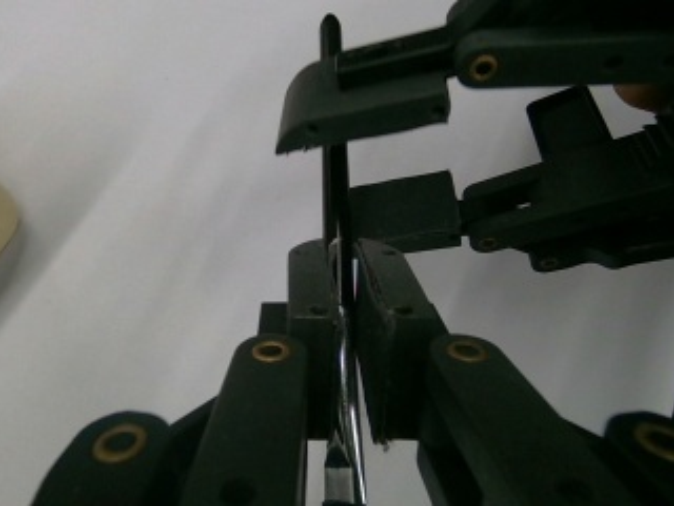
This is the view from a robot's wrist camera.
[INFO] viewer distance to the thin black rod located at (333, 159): 4.3 in
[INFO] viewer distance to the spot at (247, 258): 8.4 in
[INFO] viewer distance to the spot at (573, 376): 8.2 in
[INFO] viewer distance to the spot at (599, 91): 10.3 in
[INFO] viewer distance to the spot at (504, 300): 8.6 in
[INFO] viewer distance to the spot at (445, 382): 2.6 in
